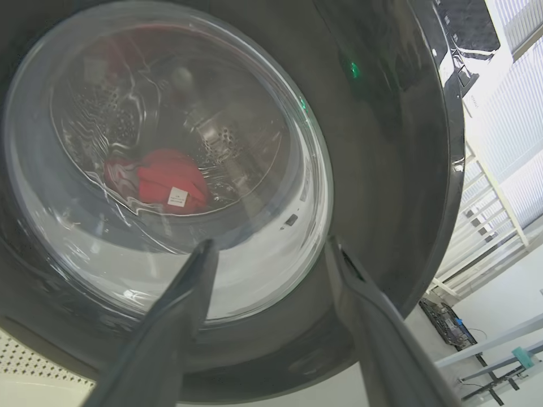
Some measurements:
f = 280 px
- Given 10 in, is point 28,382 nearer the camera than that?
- no
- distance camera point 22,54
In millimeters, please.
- 182 mm
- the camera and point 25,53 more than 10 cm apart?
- yes
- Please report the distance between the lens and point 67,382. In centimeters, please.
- 43.4 cm
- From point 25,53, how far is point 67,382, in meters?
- 0.488 m
